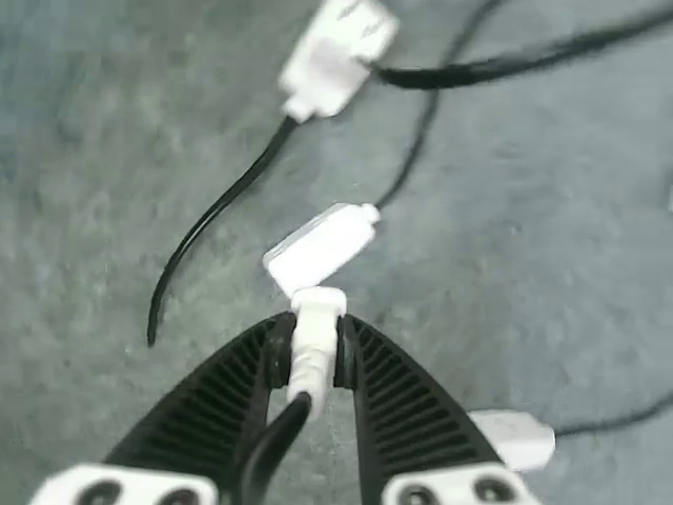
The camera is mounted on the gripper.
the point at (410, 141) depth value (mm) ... 257
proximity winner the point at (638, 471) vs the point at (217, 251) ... point at (217, 251)
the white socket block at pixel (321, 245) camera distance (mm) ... 219
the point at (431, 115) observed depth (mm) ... 259
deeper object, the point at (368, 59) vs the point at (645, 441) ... point at (645, 441)
